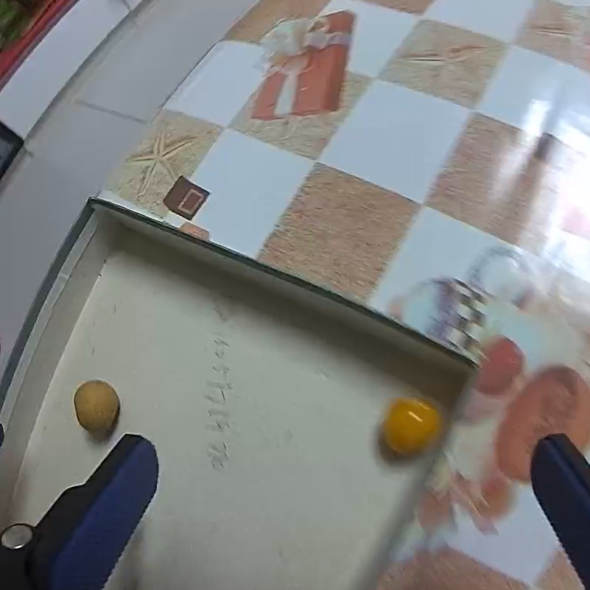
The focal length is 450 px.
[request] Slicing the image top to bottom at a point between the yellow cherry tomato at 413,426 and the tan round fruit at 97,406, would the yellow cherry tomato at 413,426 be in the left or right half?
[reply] right
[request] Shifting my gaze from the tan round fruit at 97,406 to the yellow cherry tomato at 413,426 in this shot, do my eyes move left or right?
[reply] right
